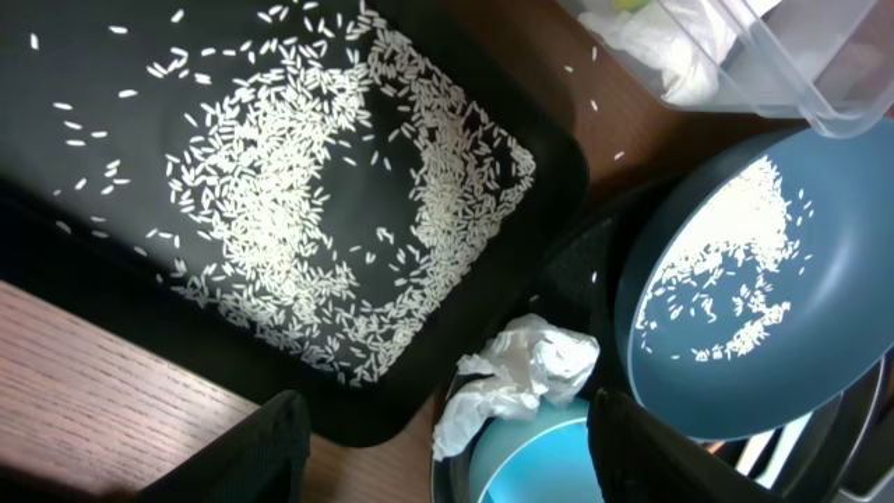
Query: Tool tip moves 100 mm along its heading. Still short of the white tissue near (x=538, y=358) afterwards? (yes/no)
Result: yes
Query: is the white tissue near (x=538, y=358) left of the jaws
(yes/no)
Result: no
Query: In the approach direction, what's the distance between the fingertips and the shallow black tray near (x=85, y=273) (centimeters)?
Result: About 10.2 cm along the axis.
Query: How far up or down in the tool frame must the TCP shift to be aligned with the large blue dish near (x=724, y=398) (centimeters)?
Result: The TCP, moving up or down in the tool frame to center on the large blue dish near (x=724, y=398), needs to go 15.0 cm down.
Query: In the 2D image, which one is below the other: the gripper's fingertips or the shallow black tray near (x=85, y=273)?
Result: The gripper's fingertips appear below the shallow black tray near (x=85, y=273) in the 2D image.
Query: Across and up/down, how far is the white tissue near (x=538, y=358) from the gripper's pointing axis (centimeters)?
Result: The alignment correction needed for the white tissue near (x=538, y=358) in gripper coordinates is 4.8 cm right and 8.6 cm down.
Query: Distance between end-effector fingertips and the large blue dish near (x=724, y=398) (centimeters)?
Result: Approximately 28.7 cm.
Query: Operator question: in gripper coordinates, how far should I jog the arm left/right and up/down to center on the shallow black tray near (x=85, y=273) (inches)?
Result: The sideways and vertical offset from the gripper's axis to the shallow black tray near (x=85, y=273) is 6.3 in left and 0.9 in down.
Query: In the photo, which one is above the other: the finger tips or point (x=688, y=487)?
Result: The finger tips appear above point (x=688, y=487) in the photo.
